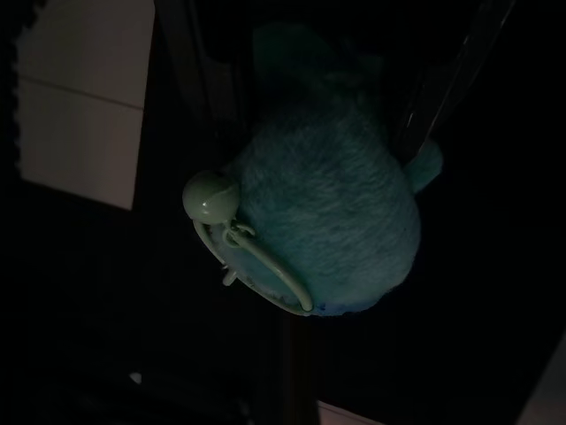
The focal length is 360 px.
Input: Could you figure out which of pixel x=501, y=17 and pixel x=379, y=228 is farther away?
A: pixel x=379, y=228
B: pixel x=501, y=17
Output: A
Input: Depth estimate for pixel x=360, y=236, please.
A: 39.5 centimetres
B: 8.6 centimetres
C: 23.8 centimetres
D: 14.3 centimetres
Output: B
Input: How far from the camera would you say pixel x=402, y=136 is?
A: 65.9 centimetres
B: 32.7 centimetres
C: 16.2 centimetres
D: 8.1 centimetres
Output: D
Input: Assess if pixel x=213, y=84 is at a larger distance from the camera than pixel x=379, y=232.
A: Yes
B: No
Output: B
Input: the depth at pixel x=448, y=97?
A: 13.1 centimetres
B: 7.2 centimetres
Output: B
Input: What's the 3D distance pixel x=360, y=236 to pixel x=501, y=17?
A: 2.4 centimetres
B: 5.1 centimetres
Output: B
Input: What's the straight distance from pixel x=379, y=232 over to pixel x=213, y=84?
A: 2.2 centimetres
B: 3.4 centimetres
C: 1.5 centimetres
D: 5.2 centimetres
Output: D
